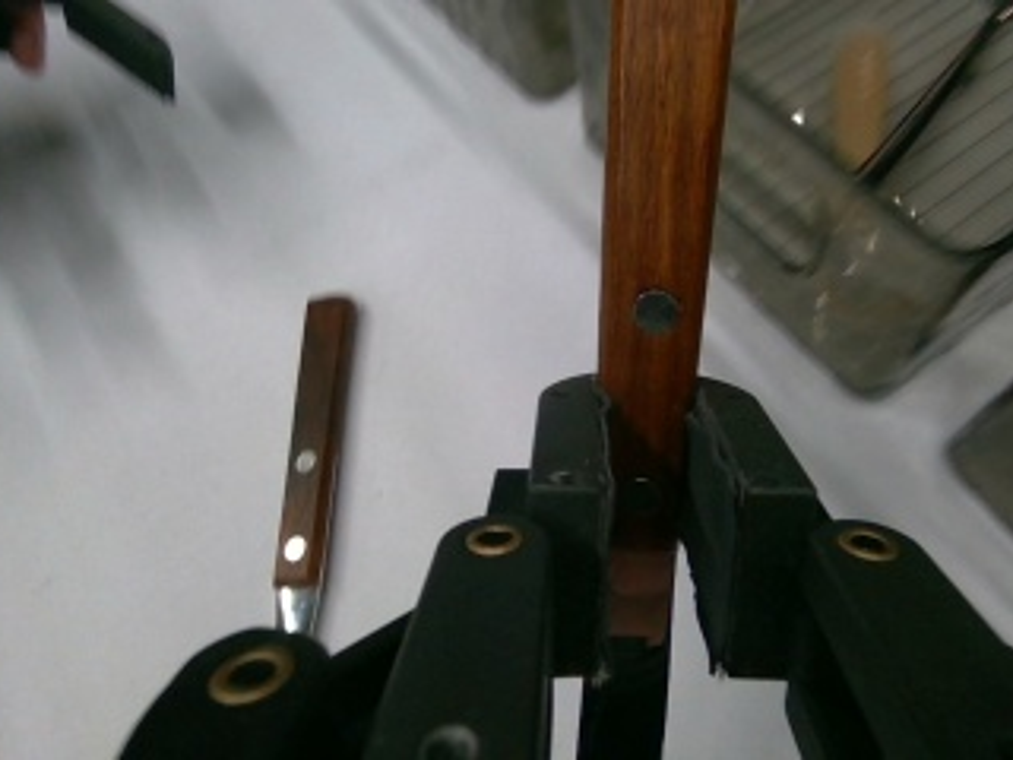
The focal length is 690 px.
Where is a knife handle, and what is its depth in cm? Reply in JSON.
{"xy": [333, 315], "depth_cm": 23.3}
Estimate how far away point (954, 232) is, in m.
0.229
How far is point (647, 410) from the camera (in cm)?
8.8
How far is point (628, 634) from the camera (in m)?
0.095
